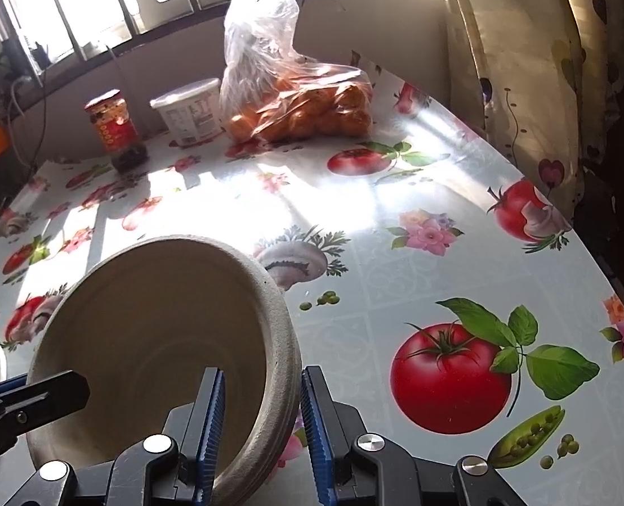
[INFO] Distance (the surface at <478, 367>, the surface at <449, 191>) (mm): 175
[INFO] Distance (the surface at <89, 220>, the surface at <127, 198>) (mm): 61
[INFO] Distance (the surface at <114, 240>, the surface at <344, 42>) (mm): 562
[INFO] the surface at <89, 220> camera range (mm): 399
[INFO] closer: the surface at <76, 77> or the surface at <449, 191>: surface at <449, 191>
